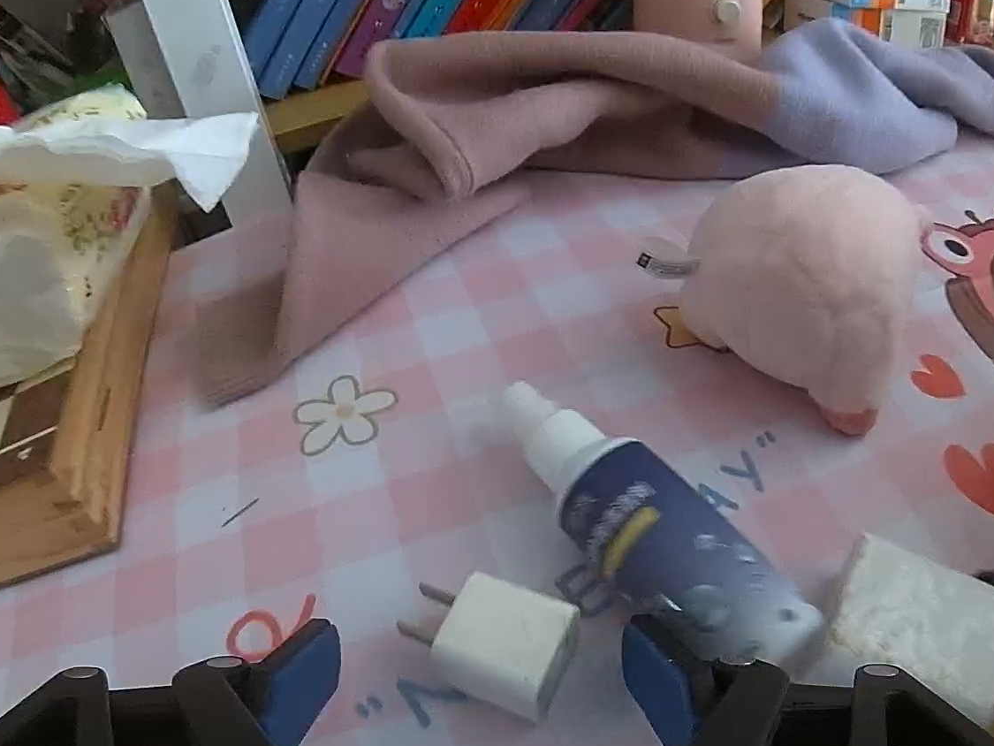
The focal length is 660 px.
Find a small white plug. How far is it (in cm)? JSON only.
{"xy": [504, 642], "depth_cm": 15.2}
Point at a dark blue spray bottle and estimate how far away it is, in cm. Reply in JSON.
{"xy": [648, 536], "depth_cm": 15.8}
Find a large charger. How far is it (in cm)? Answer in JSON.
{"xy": [916, 625], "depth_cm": 13.4}
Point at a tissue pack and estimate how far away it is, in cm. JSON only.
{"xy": [14, 258], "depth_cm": 16.8}
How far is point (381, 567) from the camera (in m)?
0.198
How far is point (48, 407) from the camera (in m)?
0.196
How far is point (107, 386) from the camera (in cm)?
23.2
